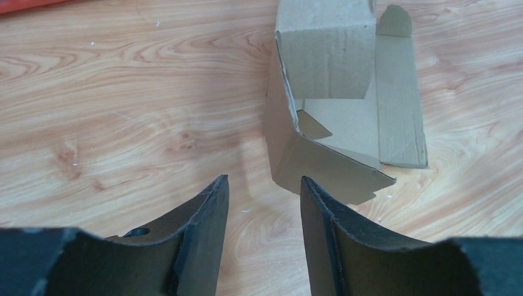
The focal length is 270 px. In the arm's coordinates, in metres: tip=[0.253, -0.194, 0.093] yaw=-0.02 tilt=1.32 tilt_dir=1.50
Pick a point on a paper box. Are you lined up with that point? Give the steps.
Paper box: pixel (343, 123)
Spot straight below the gripper: (243, 211)
Gap right in the image: about 0.102 m
Gap up in the image: about 0.096 m
Image right, in the arm's axes = (cos(yaw), sin(yaw)) = (cos(-0.02), sin(-0.02)) = (1.000, -0.020)
Image up, in the arm's axes = (-sin(yaw), cos(yaw)) = (0.020, 1.000)
Move = gap right * image right + gap up * image up = 0.102 * (1.000, -0.020) + 0.096 * (0.020, 1.000) = (0.104, 0.094) m
Goal = tip + move = (0.253, -0.194) + (0.104, 0.094) = (0.357, -0.100) m
Length of the move = sqrt(0.104^2 + 0.094^2) = 0.140 m
Lined up (within 0.02 m)? 0.140 >= 0.02, so no
